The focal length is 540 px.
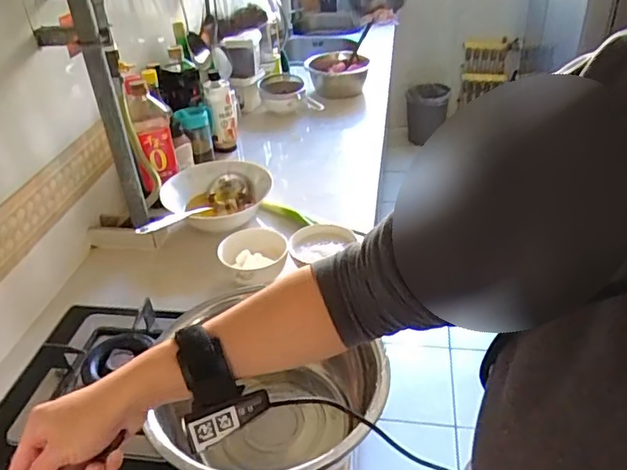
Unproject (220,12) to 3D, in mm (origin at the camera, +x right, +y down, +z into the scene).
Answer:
(-258, -616, 1493)

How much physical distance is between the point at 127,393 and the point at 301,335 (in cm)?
14.7

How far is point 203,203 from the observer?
1.135 m

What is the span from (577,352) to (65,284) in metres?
0.960

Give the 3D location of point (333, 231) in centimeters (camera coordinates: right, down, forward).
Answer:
(3.7, -0.7, 100.5)

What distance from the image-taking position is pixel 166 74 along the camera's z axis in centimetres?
132.8

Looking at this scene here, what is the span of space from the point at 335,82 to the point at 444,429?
3.547ft

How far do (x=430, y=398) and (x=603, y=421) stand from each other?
4.760 feet

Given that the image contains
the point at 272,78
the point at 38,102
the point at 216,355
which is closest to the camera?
the point at 216,355

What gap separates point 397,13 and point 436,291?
89.66 inches

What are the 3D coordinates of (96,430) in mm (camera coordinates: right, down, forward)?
(-170, 153, 422)

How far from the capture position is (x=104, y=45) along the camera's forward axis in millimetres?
934

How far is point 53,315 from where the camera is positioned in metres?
0.946

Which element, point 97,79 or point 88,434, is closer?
point 88,434

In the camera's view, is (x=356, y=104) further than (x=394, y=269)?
Yes

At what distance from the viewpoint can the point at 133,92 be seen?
113.3 cm

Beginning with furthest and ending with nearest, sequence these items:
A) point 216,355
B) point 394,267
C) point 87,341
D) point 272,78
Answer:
1. point 272,78
2. point 87,341
3. point 216,355
4. point 394,267

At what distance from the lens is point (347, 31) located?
230.5cm

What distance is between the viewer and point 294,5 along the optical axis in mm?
2324

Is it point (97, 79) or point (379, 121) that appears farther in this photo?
point (379, 121)

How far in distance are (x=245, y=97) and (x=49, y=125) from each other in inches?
26.09

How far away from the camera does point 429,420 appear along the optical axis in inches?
62.60

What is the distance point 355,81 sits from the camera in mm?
1679
